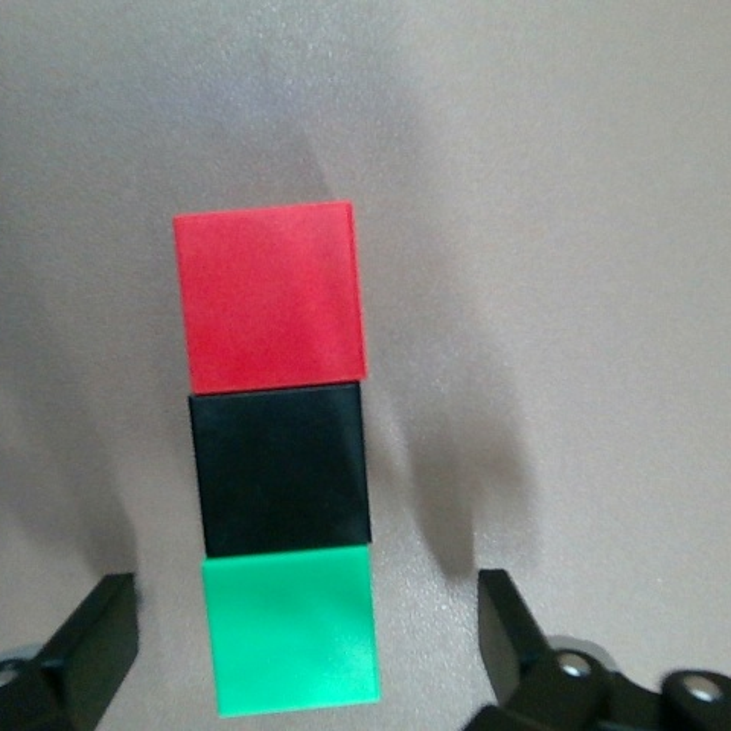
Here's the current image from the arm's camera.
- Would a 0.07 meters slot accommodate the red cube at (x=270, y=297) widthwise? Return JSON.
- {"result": true}
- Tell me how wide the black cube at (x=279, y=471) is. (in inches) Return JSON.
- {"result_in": 1.3}
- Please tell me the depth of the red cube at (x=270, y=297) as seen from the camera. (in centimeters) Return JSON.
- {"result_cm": 11.0}
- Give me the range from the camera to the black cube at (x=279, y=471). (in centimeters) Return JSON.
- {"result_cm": 11.5}
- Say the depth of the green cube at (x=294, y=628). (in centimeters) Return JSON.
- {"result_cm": 12.0}
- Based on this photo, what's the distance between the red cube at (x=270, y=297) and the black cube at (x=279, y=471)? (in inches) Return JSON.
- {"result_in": 1.3}
